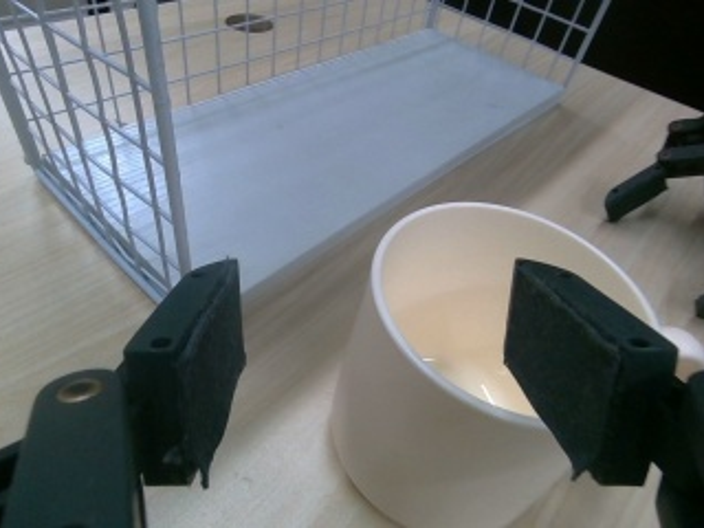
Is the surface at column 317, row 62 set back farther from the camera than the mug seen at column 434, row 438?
yes
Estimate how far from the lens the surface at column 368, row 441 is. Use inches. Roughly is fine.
6 inches
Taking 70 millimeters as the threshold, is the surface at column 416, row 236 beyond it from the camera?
yes
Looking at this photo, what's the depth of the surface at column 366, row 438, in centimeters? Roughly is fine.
15 centimeters
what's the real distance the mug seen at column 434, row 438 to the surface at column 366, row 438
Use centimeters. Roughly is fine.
3 centimeters
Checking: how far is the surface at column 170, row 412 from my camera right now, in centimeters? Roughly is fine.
7 centimeters
